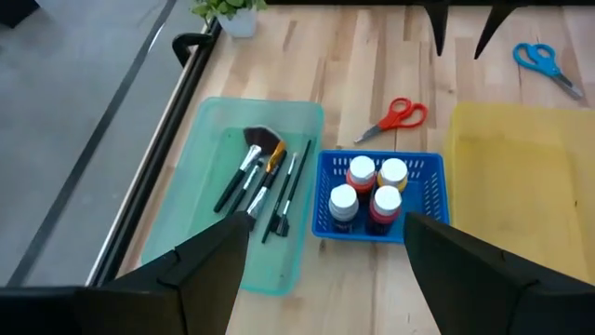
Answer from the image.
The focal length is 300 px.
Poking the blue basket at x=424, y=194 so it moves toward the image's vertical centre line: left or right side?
right
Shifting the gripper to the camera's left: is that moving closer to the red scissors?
no
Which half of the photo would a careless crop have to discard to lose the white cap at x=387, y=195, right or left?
right
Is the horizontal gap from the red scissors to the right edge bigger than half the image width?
no
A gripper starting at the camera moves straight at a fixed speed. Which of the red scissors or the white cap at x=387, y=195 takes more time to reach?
the red scissors
